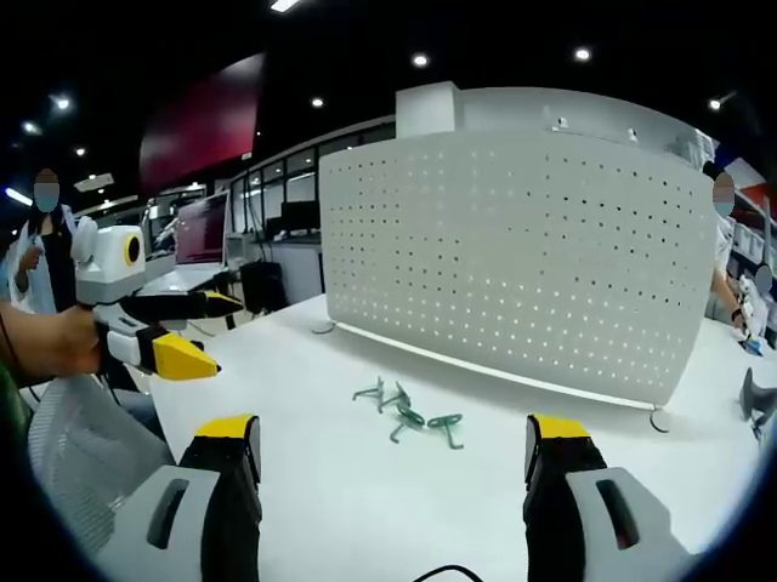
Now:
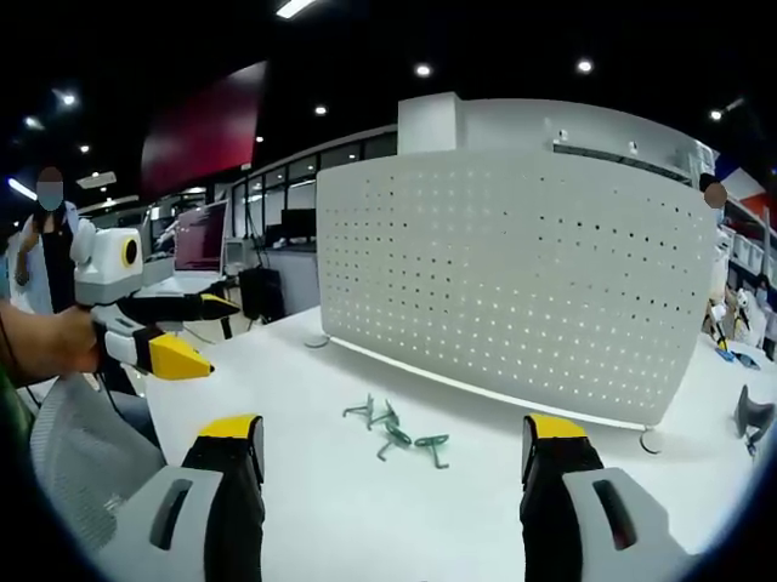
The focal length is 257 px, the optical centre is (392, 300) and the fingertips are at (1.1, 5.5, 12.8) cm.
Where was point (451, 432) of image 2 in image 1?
[464, 412]
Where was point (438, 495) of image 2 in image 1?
[453, 476]
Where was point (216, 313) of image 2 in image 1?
[220, 310]
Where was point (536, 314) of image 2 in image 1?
[544, 291]
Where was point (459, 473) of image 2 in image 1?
[472, 453]
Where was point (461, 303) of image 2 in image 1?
[470, 283]
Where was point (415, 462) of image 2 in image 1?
[429, 443]
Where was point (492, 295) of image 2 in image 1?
[500, 273]
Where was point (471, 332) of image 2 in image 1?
[480, 311]
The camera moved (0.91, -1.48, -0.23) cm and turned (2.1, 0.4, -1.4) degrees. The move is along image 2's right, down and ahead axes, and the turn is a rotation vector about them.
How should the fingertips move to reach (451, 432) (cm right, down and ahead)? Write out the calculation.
Match in image 1: (464, 412)
Lens distortion: too large to triangulate
Estimated depth ≈ 30.7 cm
Right of the camera ≈ 8.0 cm
Down from the camera ≈ 17.9 cm
Offset = (right, down, depth) − fingertips = (8.0, 17.9, 30.7) − (1.1, 5.5, 12.8) = (6.9, 12.4, 17.9) cm
Between the fingers? no
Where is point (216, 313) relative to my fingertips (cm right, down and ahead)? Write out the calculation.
Match in image 1: (220, 310)
Lens distortion: too large to triangulate
Estimated depth ≈ 24.3 cm
Right of the camera ≈ -20.1 cm
Down from the camera ≈ 1.5 cm
Offset = (right, down, depth) − fingertips = (-20.1, 1.5, 24.3) − (1.1, 5.5, 12.8) = (-21.2, -4.0, 11.5) cm
Between the fingers? no
